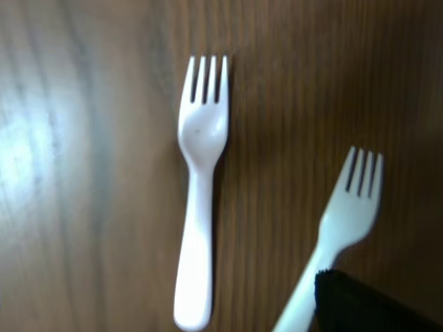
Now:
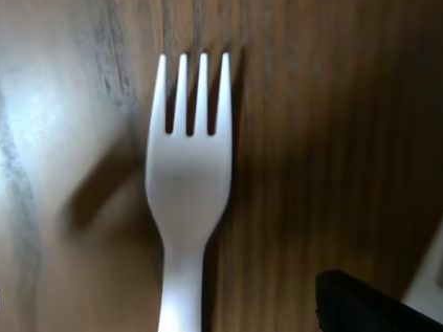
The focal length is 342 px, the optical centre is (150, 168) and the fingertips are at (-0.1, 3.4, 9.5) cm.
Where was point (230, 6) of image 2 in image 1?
[225, 33]
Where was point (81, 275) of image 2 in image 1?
[134, 200]
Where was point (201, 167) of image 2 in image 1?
[211, 122]
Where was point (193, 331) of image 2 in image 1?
[206, 218]
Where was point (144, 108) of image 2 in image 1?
[177, 90]
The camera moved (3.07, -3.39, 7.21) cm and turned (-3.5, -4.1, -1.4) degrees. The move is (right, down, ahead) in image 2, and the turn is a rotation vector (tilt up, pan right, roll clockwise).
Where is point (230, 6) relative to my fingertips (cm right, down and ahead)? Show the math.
Match in image 1: (225, 33)
Lens distortion: small
Corrected for the turn = (225, 33) rotated by (3.5, 4.1, 1.4) degrees = (257, 8)
Disparity in x = 257 - 230 = 27 px
Pixels from centre = 257 - 150 = 107 px
Depth = (focal length * move right - pixels from centre * move ahead) / disparity = (342 * 3.07 - 107 * 7.21) / 27 = (1049.94 - 771.47) / 27 = 278.47 / 27 = 10.3 cm
Right of the camera = (x - centre x) * depth / focal length = (230 - 150) * 10.3 / 342 = 2.4 cm
Down from the camera = (y - centre y) * depth / focal length = (6 - 168) * 10.3 / 342 = -4.9 cm
From the fingertips = (right, down, depth) - fingertips = (2.4, -4.9, 10.3) - (-0.1, 3.4, 9.5) = (2.5, -8.3, 0.8) cm
Is that point where the fingertips would close? no
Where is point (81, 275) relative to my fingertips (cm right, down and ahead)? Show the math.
Match in image 1: (134, 200)
Lens distortion: small
Corrected for the turn = (134, 200) rotated by (3.5, 4.1, 1.4) degrees = (158, 179)
Disparity in y = 179 - 275 = -96 px
Pixels from centre = 179 - 168 = 11 px
Depth = (focal length * move down - pixels from centre * move ahead) / disparity = (342 * (-3.39) - 11 * 7.21) / (-96) = (-1159.38 - 79.31) / (-96) = -1238.69 / (-96) = 12.9 cm
Right of the camera = (x - centre x) * depth / focal length = (81 - 150) * 12.9 / 342 = -2.6 cm
Down from the camera = (y - centre y) * depth / focal length = (275 - 168) * 12.9 / 342 = 4.0 cm
From the fingertips = (right, down, depth) - fingertips = (-2.6, 4.0, 12.9) - (-0.1, 3.4, 9.5) = (-2.5, 0.6, 3.4) cm
Is that point where the fingertips would close? no
